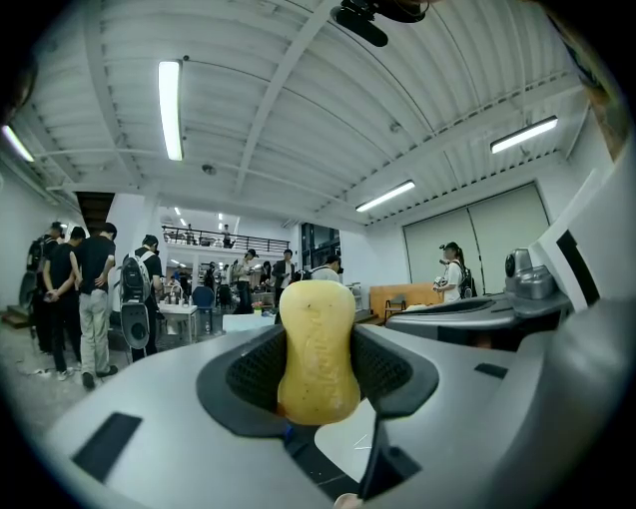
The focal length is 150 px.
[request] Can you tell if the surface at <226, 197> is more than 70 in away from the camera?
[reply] yes
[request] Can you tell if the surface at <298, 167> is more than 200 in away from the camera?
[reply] no
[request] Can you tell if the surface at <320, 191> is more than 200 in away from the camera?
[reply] no
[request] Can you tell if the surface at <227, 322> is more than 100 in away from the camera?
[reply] no
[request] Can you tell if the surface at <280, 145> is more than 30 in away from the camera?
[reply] yes
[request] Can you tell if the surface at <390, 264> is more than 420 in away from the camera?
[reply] no
